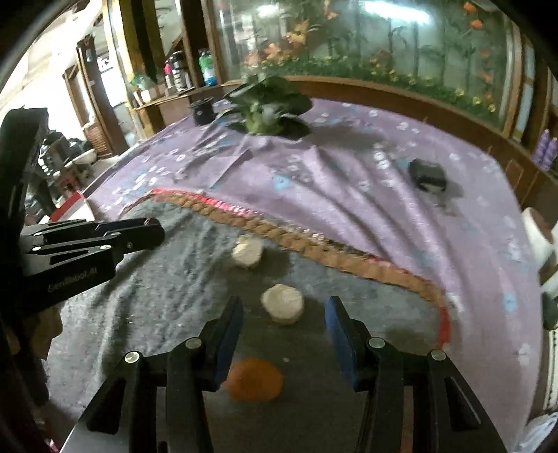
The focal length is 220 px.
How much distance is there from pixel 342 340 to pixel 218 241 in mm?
149

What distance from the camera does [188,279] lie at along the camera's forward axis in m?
0.175

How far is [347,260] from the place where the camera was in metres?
0.165

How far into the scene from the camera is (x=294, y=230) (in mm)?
191

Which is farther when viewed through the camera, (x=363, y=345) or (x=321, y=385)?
(x=321, y=385)

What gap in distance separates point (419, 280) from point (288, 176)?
18.2cm

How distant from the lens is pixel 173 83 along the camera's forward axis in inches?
47.96

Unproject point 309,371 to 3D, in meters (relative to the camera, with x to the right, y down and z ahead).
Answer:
(0.018, 0.081, 0.124)

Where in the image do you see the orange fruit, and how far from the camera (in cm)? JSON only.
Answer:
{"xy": [254, 378], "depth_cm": 10.2}

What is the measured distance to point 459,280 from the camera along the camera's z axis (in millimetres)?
147

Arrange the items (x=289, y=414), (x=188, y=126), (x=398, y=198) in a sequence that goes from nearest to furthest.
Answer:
(x=289, y=414), (x=398, y=198), (x=188, y=126)

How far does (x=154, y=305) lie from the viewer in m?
0.162

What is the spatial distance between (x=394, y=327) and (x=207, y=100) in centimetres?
57.8

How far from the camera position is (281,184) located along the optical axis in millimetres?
240

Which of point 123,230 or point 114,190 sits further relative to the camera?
point 114,190

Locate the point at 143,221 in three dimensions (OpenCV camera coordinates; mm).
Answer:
(-122, -23, 161)

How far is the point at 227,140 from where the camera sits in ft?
1.164

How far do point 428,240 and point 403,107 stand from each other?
1064 millimetres
